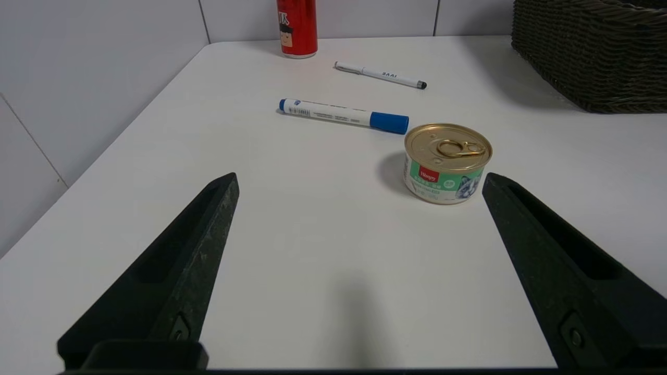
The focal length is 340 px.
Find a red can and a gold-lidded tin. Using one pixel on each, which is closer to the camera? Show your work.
Red can: at (297, 21), depth ≈ 48.2 cm
Gold-lidded tin: at (448, 150), depth ≈ 25.6 cm
Compare the depths: 25.6 < 48.2
Closer: gold-lidded tin
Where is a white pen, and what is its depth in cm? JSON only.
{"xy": [387, 76], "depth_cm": 43.4}
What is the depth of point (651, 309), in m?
0.067
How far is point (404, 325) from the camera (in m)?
0.191
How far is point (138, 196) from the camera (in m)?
0.285
